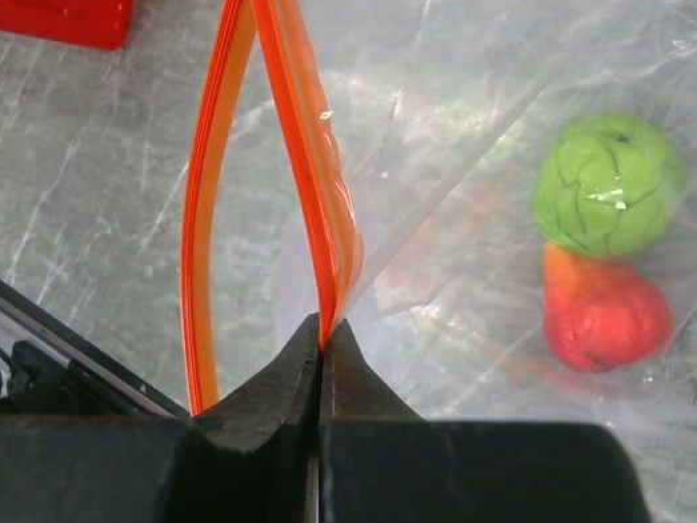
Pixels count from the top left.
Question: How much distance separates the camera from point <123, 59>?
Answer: 18.3 in

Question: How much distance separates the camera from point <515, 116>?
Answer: 12.5 in

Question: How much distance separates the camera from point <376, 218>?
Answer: 14.3 in

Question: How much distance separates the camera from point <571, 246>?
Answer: 10.7 in

